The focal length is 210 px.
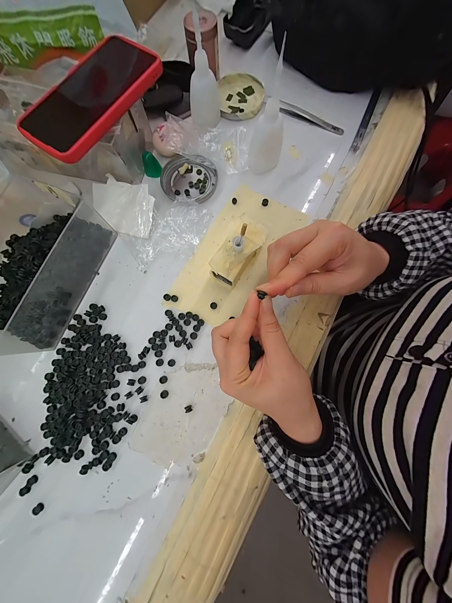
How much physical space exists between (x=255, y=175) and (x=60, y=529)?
0.479 metres

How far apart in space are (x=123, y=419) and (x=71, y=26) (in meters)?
0.513

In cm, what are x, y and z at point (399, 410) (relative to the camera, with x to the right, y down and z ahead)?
(14.6, 9.2, 17.5)

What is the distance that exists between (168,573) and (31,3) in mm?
677

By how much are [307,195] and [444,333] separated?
0.222m

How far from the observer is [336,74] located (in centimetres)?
30.5

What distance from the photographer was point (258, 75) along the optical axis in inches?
14.33

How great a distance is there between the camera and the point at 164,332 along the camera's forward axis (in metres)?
0.256

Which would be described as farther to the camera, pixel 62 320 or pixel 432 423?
pixel 62 320

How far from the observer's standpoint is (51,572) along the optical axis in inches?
8.27

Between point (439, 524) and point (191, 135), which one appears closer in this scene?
point (439, 524)

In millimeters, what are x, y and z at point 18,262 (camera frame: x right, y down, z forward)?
(-234, -44, 234)

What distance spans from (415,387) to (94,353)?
0.329m

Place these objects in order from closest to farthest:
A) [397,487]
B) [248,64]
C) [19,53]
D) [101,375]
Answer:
1. [397,487]
2. [101,375]
3. [19,53]
4. [248,64]

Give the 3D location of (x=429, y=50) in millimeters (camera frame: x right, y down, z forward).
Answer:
(269, -332, 274)

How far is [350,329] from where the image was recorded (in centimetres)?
32.6

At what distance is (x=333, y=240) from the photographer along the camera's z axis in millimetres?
171

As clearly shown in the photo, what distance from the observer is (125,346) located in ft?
0.835

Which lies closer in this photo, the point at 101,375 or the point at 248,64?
the point at 101,375

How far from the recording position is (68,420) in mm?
236

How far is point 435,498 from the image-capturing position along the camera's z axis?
0.460 ft

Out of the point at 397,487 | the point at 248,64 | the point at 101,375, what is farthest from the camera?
the point at 248,64

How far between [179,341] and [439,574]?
0.254 metres
